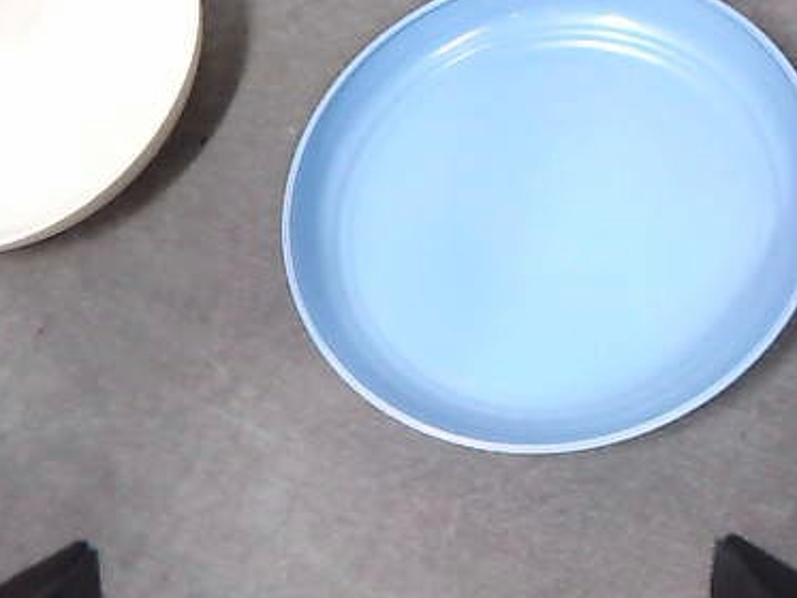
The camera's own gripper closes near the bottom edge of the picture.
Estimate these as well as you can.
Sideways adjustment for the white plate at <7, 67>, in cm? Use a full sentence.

The lateral move that lines the hand up with the white plate at <7, 67> is 19.5cm to the left.

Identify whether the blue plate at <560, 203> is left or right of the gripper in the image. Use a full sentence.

Measured against the claw, the blue plate at <560, 203> lies right.

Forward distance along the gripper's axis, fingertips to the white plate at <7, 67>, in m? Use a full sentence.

To be level with the white plate at <7, 67>, the gripper must still advance 0.385m.

